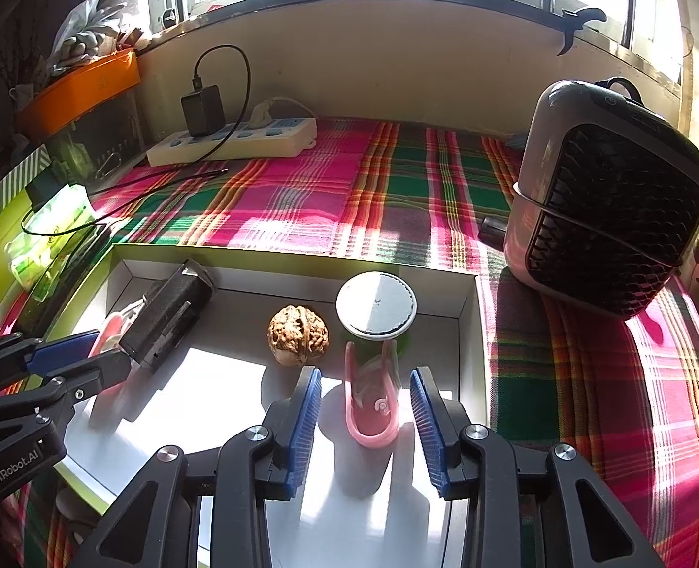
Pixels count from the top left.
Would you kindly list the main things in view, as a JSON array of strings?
["robot gripper", "shallow cardboard box", "walnut", "container with a round white lid", "pink U-shaped object", "black rectangular object", "power strip", "black power adapter", "plaid tablecloth", "grey device with a black textured front", "orange-rimmed container"]
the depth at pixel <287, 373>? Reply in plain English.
0.142 m.
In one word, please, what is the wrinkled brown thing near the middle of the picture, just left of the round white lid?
Walnut
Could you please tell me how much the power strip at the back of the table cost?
I'm afraid the photo can't show what the power strip cost.
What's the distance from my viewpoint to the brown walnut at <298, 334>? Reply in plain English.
It's roughly 0.131 m from the lens.
